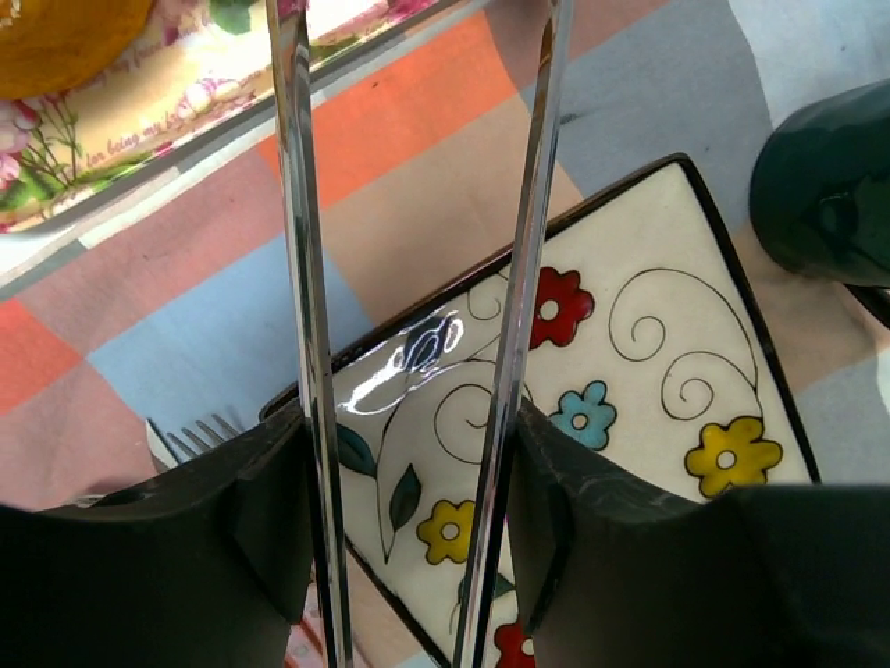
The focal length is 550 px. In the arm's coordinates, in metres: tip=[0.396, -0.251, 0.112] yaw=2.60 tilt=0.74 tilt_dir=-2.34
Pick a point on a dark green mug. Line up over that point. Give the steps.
Dark green mug: at (821, 181)
Going straight down, the gripper lands at: (384, 348)
Gap right in the picture ≈ 0.174 m
Gap up in the picture ≈ 0.067 m
Picture right, in the arm's axes = (cos(yaw), sin(yaw)) = (cos(2.60), sin(2.60)) = (-0.857, 0.516)
Picture up, in the arm's axes = (-sin(yaw), cos(yaw)) = (-0.516, -0.857)
Move = gap right × picture right + gap up × picture up = 0.174 × (-0.857, 0.516) + 0.067 × (-0.516, -0.857) = (-0.184, 0.032) m
Goal = tip + move = (0.396, -0.251) + (-0.184, 0.032) = (0.212, -0.219) m
Distance to move = √((-0.184)² + 0.032²) = 0.187 m
Lined up before the move (within 0.02 m)? 0.187 ≥ 0.02, so no
